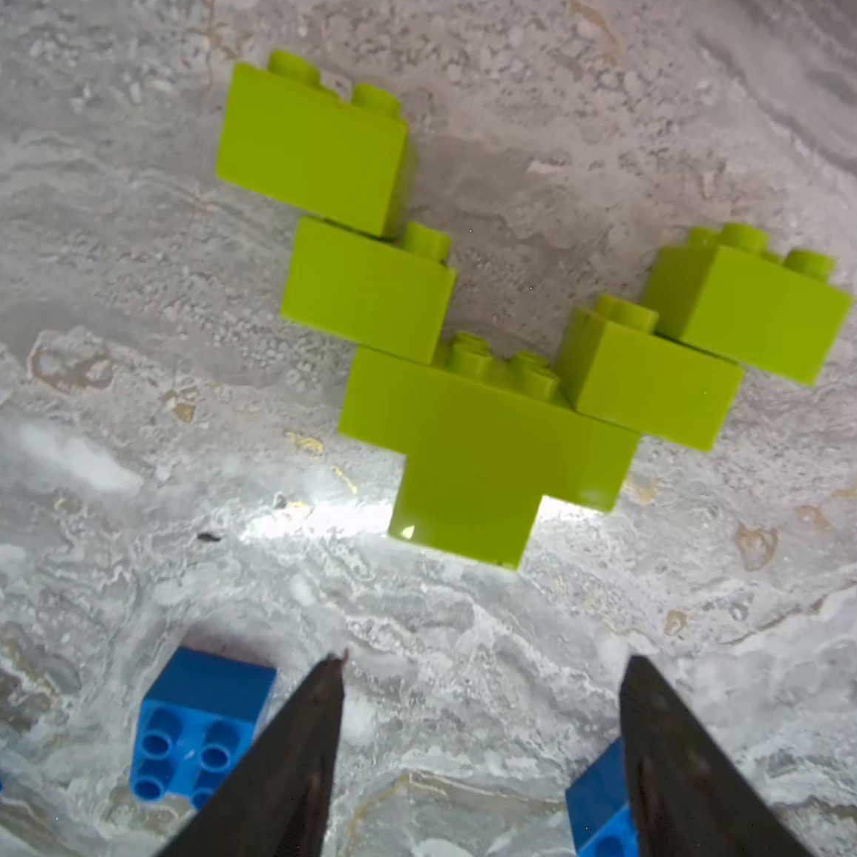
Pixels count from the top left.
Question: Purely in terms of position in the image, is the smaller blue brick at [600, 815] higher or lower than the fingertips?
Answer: Lower

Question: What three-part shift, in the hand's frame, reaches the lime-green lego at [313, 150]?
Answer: Left: 3.1 centimeters, then up: 8.5 centimeters, then forward: 4.0 centimeters

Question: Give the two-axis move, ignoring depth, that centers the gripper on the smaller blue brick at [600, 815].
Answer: Right: 4.0 centimeters, then down: 9.7 centimeters

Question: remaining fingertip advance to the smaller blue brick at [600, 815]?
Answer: 2.7 centimeters

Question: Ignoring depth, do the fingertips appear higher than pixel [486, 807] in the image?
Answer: Yes

